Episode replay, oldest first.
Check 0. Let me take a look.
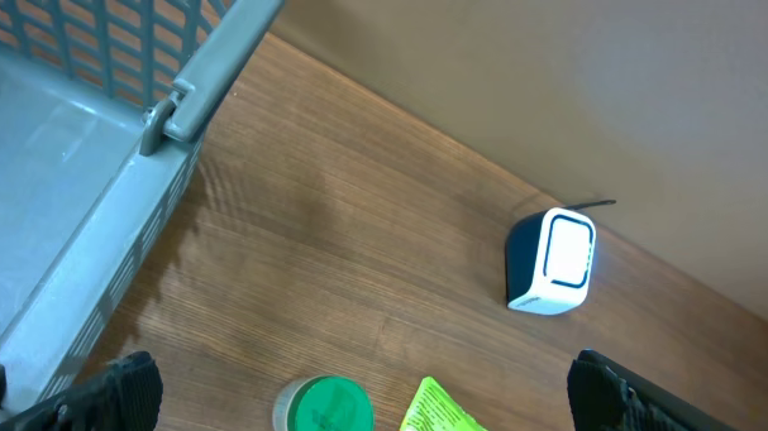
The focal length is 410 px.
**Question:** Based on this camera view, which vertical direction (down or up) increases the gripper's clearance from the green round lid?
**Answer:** Up.

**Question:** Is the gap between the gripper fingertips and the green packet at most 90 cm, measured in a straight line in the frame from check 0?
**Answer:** Yes.

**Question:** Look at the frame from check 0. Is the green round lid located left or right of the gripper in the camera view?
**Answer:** Left.

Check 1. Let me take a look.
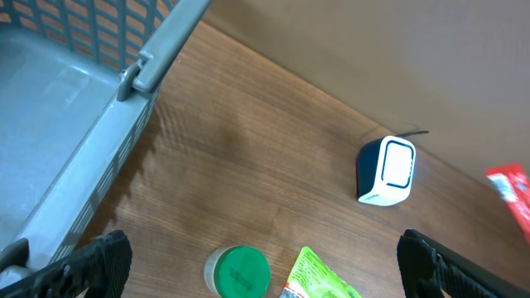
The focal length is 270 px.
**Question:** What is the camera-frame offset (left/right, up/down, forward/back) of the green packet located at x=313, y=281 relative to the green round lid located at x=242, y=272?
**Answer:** Right by 10.2 cm, down by 5.8 cm, forward by 9.4 cm.

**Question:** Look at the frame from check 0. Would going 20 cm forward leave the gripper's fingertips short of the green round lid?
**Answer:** No.

